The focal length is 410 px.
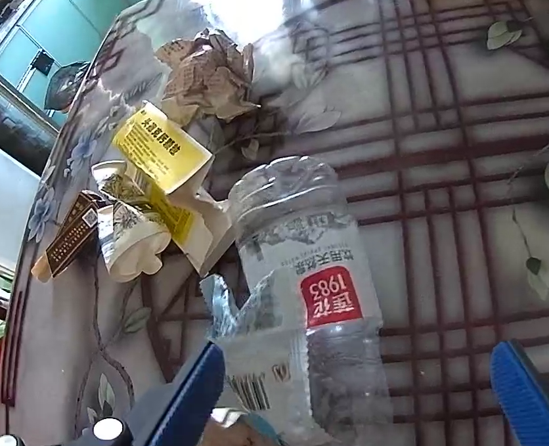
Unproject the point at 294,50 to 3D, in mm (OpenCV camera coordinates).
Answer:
(12, -150, 330)

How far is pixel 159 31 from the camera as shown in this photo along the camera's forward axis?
0.480 meters

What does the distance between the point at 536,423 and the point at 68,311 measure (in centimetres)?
35.6

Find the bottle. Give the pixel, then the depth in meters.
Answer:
(324, 311), 0.160 meters

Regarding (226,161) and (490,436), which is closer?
(490,436)

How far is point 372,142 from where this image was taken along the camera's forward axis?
251mm

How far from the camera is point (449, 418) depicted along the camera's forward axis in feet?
0.535

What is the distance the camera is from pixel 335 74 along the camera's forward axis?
29.4cm

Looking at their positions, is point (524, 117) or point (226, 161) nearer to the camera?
point (524, 117)

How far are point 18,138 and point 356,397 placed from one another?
207.3 cm

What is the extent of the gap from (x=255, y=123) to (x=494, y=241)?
0.641ft

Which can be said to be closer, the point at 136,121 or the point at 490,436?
the point at 490,436

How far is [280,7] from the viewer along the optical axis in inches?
14.77

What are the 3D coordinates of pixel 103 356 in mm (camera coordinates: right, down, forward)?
(-137, 99, 282)

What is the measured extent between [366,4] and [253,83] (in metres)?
0.125

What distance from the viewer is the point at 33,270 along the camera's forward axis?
1.017 ft

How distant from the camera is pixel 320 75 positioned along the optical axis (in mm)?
300

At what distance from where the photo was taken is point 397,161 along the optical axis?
236mm
